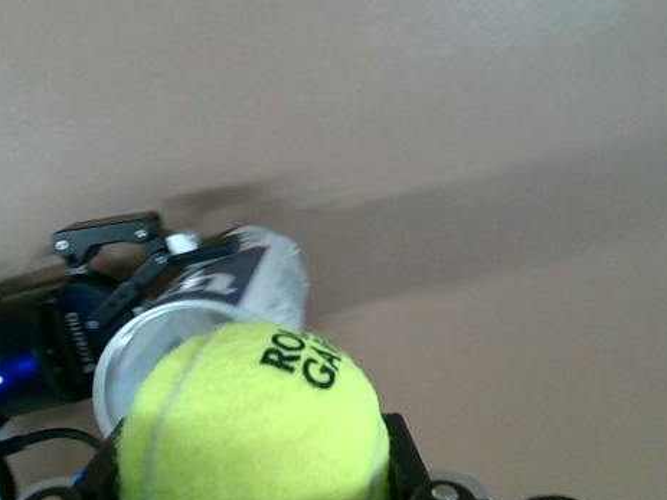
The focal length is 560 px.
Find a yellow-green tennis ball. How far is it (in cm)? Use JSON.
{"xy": [252, 453], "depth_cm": 11.5}
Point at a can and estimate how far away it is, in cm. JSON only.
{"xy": [258, 284], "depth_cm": 26.8}
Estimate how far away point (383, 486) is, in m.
0.121
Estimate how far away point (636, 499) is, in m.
0.454
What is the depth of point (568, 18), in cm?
36.6
